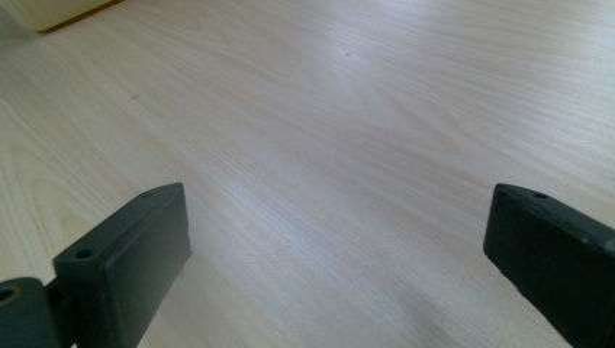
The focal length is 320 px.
Q: i need the depth for the surface at x=457, y=28
Answer in mm. Number only.
A: 246
Q: I want to know how far the surface at x=591, y=38 is from the camera. Answer in mm. Number only.
A: 224
Q: What is the depth value of the surface at x=593, y=89 (mm)? Number only.
A: 195
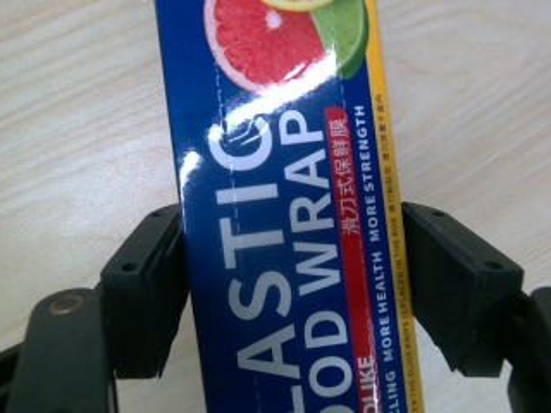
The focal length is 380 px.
Q: i need the depth for the surface at x=241, y=298
Answer in mm. Number only.
A: 83
Q: I want to know how far the surface at x=238, y=140 is from the camera. Answer in mm. Number only.
A: 82
Q: What is the depth value of the surface at x=240, y=229 (mm)? Number only.
A: 83
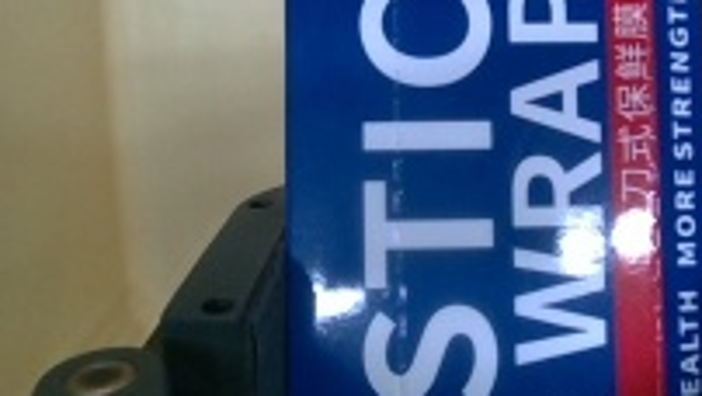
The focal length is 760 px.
Q: i need the depth for the surface at x=19, y=303
Answer in mm. Number only.
A: 183
Q: I want to know how far the surface at x=50, y=234 is from the camera. Answer in mm. Number only.
A: 202
Q: What is the depth value of the surface at x=276, y=22 (mm)? Number only.
A: 249
